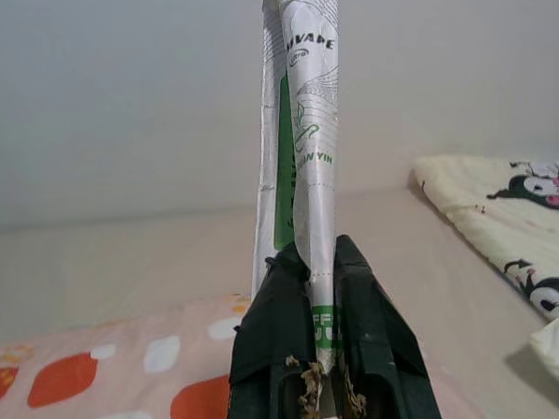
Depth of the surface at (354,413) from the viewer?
Looks like 6.6 centimeters.
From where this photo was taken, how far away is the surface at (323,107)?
It's about 9.9 centimeters away.
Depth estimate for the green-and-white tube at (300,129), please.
9.9 centimeters or so.
